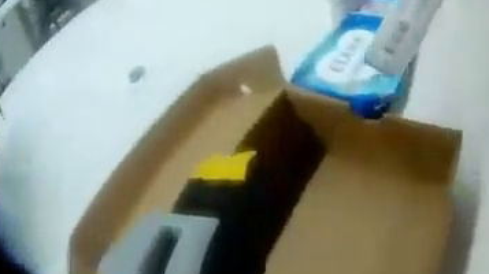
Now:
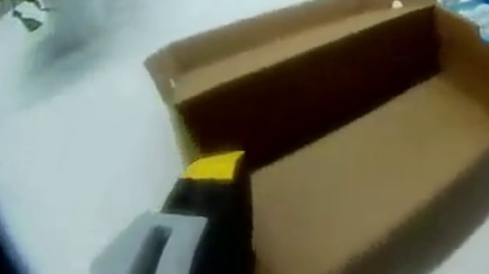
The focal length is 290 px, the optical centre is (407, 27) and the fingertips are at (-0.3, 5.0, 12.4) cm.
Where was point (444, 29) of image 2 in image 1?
[309, 116]
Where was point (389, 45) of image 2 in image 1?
[261, 156]
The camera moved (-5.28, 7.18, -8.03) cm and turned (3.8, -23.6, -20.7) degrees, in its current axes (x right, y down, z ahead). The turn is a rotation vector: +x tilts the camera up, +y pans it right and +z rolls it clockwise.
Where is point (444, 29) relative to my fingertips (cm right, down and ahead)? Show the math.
Match in image 1: (309, 116)
Lens distortion: significant, but it mostly cancels in the depth
Without the rotation = (309, 116) rotated by (-3.8, 23.6, 20.7) degrees = (402, 112)
Shift in y = 112 - 29 = 83 px
Pixels from centre = 112 - 27 = 85 px
Depth = (focal length · move down - pixels from centre · move ahead) / shift = (290 · 7.18 - 85 · (-8.03)) / 83 = (2082.2 - (-682.55)) / 83 = 2764.75 / 83 = 33.3 cm
Right of the camera = (x - centre x) · depth / focal length = (444 - 407) · 33.3 / 290 = 4.2 cm
Down from the camera = (y - centre y) · depth / focal length = (29 - 27) · 33.3 / 290 = 0.2 cm
Offset = (right, down, depth) - fingertips = (4.2, 0.2, 33.3) - (-0.3, 5.0, 12.4) = (4.5, -4.8, 20.9) cm
Is that point where the fingertips would close? no
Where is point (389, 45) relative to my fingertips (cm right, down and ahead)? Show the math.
Match in image 1: (261, 156)
Lens distortion: too large to triangulate
Depth ≈ 30.3 cm
Right of the camera = (x - centre x) · depth / focal length = (389 - 407) · 30.3 / 290 = -1.9 cm
Down from the camera = (y - centre y) · depth / focal length = (45 - 27) · 30.3 / 290 = 1.9 cm
Offset = (right, down, depth) - fingertips = (-1.9, 1.9, 30.3) - (-0.3, 5.0, 12.4) = (-1.6, -3.1, 17.9) cm
Is that point where the fingertips would close? no
